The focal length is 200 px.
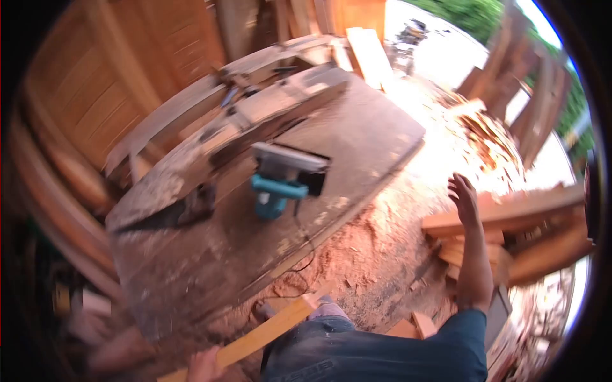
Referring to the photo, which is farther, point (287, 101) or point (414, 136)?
point (287, 101)

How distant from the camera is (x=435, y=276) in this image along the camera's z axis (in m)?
1.247

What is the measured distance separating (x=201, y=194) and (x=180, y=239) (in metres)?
0.185

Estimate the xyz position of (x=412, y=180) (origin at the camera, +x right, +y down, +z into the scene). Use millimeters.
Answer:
(1026, -125, 1601)

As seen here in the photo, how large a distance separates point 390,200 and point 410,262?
0.542 m

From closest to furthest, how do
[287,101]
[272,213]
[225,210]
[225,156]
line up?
[272,213]
[225,210]
[225,156]
[287,101]

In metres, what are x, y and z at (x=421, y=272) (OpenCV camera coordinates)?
(0.978, 0.641, 1.280)

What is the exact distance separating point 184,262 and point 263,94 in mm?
811

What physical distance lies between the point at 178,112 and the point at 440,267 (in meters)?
2.257

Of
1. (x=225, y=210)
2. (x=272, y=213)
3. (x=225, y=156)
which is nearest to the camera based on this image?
(x=272, y=213)

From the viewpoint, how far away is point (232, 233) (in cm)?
60.4

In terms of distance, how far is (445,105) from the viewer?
2.049 meters

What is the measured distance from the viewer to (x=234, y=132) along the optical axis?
759 mm

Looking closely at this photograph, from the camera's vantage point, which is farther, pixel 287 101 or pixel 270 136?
pixel 287 101

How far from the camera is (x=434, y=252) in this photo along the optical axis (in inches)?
52.57

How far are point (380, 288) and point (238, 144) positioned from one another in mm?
1338

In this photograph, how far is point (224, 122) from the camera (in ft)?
2.573

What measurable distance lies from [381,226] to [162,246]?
1409 mm

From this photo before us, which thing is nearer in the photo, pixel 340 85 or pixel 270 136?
pixel 270 136

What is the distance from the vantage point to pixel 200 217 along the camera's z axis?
0.608 metres

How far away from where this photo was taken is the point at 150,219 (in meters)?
0.644

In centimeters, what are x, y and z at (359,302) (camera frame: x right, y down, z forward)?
(42.4, 79.4, 123.2)

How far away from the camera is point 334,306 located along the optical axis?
27.81 inches
